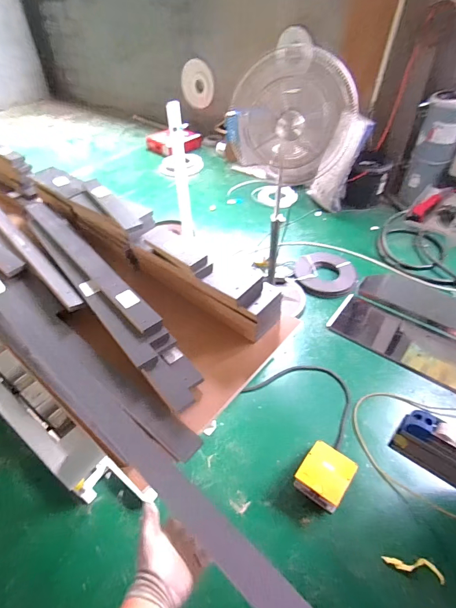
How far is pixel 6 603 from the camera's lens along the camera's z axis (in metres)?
1.145

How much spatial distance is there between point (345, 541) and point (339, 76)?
5.519 feet

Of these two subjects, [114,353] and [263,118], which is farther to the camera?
[263,118]

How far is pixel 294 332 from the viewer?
1966mm

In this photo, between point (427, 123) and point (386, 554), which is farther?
point (427, 123)

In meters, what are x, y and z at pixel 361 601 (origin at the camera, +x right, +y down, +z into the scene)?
(0.447, 0.990, 1.180)

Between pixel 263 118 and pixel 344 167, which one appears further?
pixel 344 167

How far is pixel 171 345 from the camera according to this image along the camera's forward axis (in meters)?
0.885

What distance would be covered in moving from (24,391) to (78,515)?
0.727 meters

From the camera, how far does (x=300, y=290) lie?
2180mm

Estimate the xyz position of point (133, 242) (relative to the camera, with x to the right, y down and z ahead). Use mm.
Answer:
(-290, -188, 1092)

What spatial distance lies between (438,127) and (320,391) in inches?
77.50

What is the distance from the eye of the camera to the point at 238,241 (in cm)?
253.6

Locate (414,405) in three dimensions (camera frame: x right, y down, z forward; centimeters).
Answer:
(90.1, 48.8, 170.9)

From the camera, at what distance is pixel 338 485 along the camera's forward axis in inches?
53.18

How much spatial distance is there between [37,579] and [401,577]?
1.237 meters

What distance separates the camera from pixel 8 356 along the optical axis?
3.143 ft

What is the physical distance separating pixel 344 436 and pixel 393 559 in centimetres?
45.1

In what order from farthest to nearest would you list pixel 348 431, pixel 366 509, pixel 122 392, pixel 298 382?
1. pixel 298 382
2. pixel 348 431
3. pixel 366 509
4. pixel 122 392

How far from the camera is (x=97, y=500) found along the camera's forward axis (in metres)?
1.360

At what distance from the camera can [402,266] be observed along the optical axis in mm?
2393

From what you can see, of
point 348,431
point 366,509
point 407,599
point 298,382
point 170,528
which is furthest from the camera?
point 298,382

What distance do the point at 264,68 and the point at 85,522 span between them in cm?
181.5
